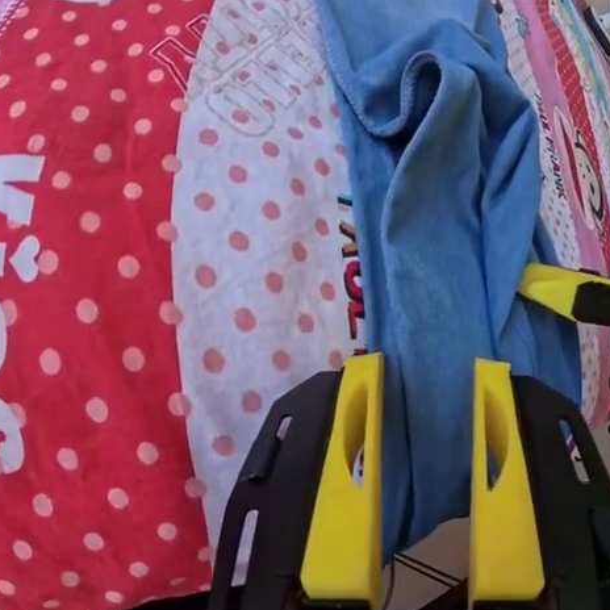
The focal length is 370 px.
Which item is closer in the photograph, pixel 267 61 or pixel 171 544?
pixel 171 544

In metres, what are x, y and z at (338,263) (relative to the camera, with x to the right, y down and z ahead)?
(0.016, -0.021, 0.192)

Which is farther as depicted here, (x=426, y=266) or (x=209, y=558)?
(x=426, y=266)

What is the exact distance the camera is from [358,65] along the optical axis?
0.713 feet

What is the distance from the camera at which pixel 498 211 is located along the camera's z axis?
9.02 inches

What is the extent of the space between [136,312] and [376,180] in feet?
0.477

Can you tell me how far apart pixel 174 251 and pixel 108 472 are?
0.086 metres

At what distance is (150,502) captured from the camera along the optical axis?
13.0 cm

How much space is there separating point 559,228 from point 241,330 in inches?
16.55

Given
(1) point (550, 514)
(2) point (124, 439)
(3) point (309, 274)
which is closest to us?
(1) point (550, 514)

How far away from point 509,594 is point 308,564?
3.9 centimetres

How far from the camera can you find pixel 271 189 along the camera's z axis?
178 mm

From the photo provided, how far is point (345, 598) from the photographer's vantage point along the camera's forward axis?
55mm

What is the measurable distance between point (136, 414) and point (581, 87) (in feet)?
3.088

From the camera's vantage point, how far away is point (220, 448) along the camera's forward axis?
146 millimetres

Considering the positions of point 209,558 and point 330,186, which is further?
point 330,186

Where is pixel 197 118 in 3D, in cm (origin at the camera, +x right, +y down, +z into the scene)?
(-5.5, -8.8, 17.1)

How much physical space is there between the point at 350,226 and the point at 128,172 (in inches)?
4.42

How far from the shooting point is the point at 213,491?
14.3 cm

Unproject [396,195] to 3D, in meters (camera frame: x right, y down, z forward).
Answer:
(0.045, -0.059, 0.191)

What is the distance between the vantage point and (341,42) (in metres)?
0.214

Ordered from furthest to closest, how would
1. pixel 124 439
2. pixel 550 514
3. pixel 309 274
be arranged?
pixel 309 274 → pixel 124 439 → pixel 550 514

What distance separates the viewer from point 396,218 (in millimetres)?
195
